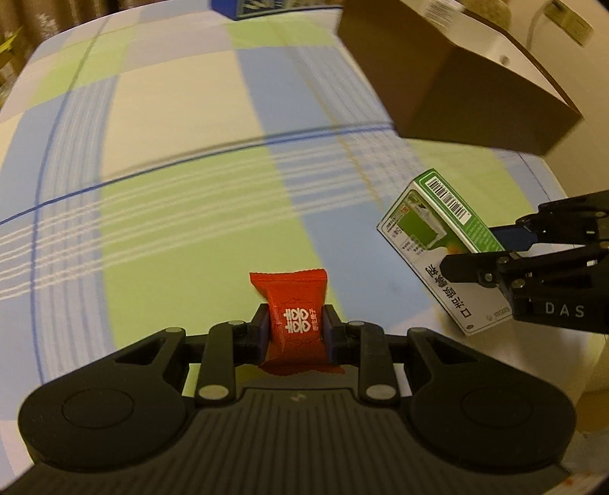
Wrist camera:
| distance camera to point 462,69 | 18.9 cm |
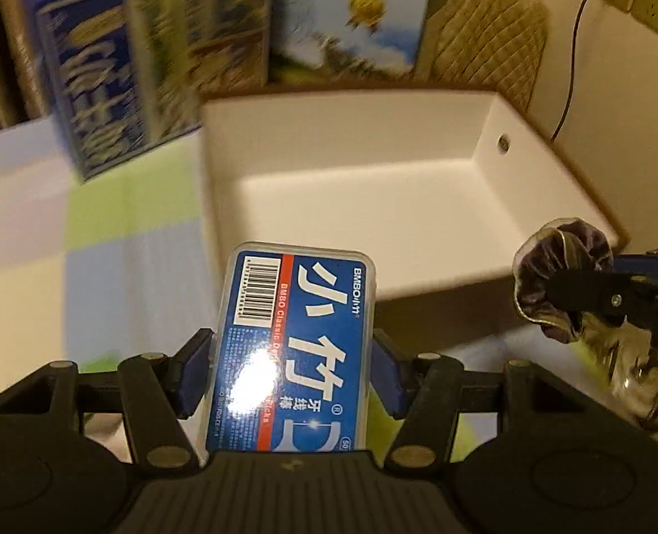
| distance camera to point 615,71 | 60.8 cm |
